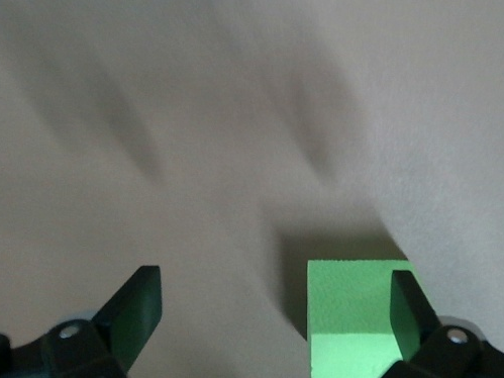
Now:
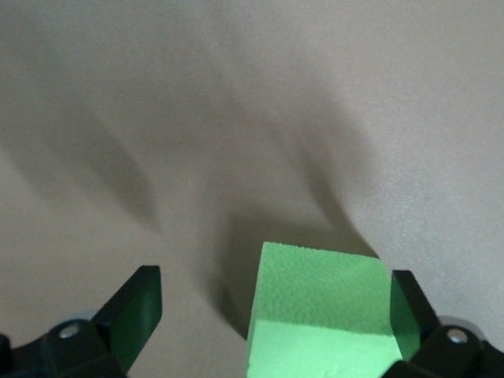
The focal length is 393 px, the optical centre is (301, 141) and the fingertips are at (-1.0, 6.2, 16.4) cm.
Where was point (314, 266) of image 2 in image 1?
[353, 277]
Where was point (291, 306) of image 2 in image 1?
[337, 318]
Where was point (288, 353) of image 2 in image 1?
[340, 356]
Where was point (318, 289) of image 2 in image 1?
[358, 299]
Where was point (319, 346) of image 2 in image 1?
[365, 347]
